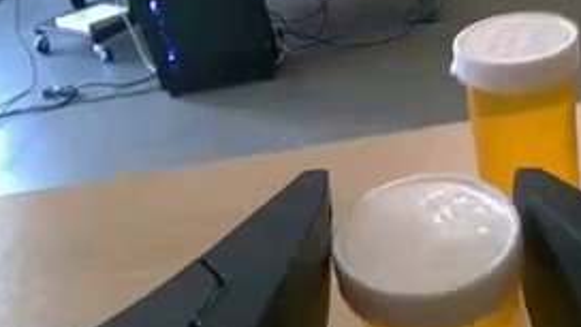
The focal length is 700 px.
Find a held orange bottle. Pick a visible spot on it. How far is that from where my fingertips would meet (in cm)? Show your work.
Where the fingertips would meet: at (435, 195), depth ≈ 10.9 cm
Held orange bottle: at (424, 313), depth ≈ 9.2 cm
Ahead = object depth - fingertip depth = 9.2 - 10.9 = -1.7 cm
Right of the fingertips ≈ -0.3 cm
Down from the fingertips ≈ 1.3 cm
Total distance = sqrt(ahead^2 + right^2 + down^2) = sqrt((-1.7)^2 + (-0.3)^2 + 1.3^2) = 2.2 cm
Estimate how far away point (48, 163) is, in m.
2.48
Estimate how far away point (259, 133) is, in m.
2.40
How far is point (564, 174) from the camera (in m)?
0.15
